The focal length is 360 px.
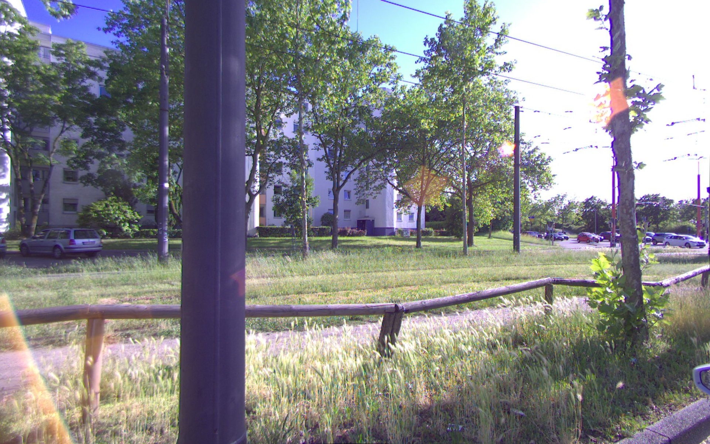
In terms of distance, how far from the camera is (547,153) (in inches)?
1251

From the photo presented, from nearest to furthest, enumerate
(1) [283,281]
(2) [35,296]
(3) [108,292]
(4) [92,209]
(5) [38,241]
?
(2) [35,296] < (3) [108,292] < (1) [283,281] < (5) [38,241] < (4) [92,209]

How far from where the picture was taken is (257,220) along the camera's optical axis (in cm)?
4531

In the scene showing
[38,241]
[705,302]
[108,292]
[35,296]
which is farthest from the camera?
[38,241]

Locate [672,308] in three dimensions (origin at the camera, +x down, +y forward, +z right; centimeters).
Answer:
(110, 500, 433)

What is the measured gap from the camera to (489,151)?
98.9ft

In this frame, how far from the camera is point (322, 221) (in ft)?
158

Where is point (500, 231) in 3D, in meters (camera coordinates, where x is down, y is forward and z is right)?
(1.02, 60.52, 23.66)

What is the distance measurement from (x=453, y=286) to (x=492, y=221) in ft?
203

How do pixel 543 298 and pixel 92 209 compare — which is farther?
pixel 92 209

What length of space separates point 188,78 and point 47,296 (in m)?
6.84

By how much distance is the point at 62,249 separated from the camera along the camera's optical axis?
1744 cm

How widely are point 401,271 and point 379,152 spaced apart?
21.1 m

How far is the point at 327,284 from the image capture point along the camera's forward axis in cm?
850

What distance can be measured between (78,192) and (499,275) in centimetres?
3991

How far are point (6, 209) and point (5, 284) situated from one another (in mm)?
30282

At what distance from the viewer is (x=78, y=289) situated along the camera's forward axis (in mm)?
7859

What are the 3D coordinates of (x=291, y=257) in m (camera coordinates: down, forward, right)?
(1.25, 14.54, -2.64)

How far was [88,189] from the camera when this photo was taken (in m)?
35.6

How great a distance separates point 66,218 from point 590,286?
4295cm

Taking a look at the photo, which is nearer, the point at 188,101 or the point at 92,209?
the point at 188,101

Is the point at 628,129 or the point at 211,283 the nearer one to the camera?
the point at 628,129

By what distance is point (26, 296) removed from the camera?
654 centimetres
